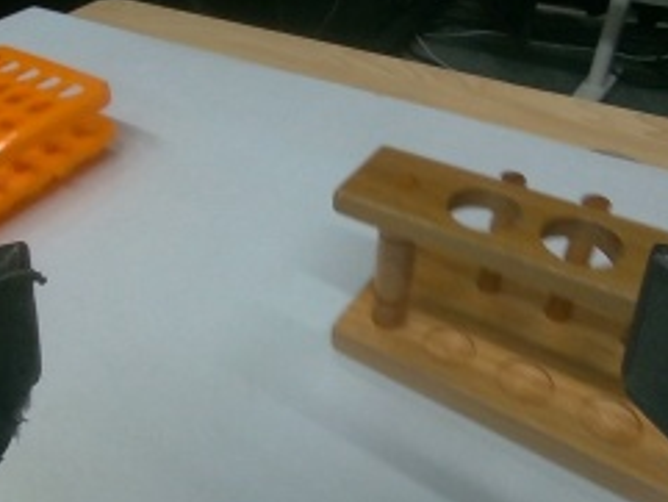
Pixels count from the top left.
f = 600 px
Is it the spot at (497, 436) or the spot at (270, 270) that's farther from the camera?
The spot at (270, 270).

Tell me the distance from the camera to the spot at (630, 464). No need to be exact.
212 mm.

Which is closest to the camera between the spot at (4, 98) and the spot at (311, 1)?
The spot at (4, 98).

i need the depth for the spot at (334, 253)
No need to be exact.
307 mm.

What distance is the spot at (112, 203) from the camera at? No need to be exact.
339 mm.

